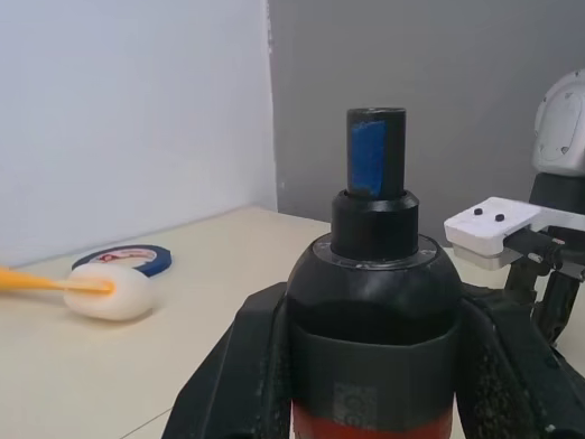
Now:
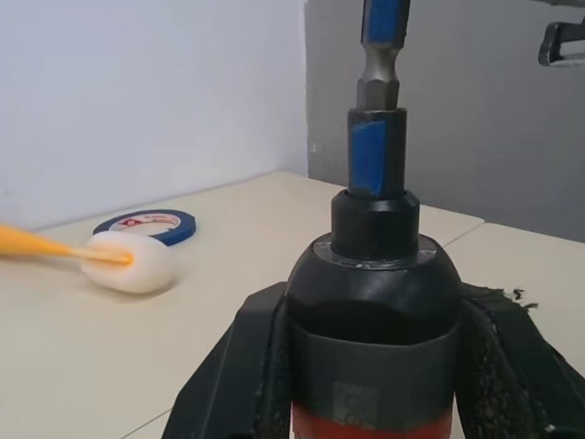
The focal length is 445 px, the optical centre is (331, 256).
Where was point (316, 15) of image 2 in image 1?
[282, 62]
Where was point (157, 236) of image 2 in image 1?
[135, 268]
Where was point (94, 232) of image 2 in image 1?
[73, 267]
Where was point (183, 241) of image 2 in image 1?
[160, 273]
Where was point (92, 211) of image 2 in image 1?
[70, 248]
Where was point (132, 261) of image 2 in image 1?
[114, 290]
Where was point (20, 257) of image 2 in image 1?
[1, 292]
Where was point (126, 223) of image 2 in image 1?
[103, 258]
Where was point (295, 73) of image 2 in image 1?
[263, 115]
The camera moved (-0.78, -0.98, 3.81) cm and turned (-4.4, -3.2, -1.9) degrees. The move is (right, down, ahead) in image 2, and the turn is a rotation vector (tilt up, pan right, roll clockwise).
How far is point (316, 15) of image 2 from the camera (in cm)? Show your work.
Same point in image 1: (282, 62)
Lens distortion: small
With the camera's turn undone = (282, 62) rotated by (4.4, 3.2, 1.9) degrees = (313, 20)
Shift in y = 20 - 15 = 5 px, too small to triangulate
Estimated depth ≈ 74.9 cm
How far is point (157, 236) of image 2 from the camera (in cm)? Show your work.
Same point in image 1: (135, 268)
Lens distortion: small
With the camera's turn undone = (135, 268) rotated by (4.4, 3.2, 1.9) degrees = (164, 228)
Shift in y = 228 - 236 = -8 px, too small to triangulate
Estimated depth ≈ 49.3 cm
